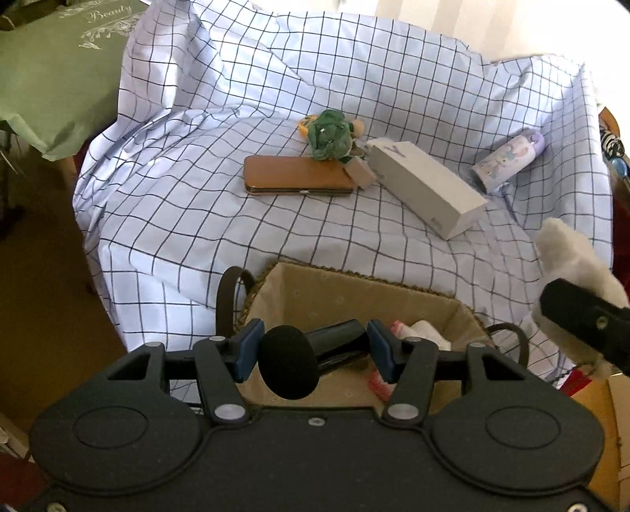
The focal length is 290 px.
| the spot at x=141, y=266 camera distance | 28.1 cm |
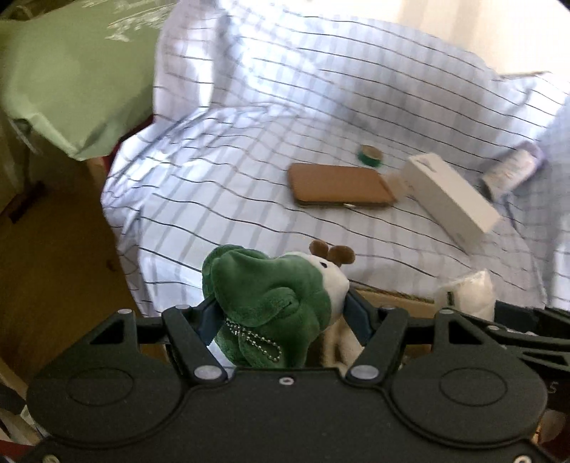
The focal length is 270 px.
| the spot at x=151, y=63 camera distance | 26.1 cm |
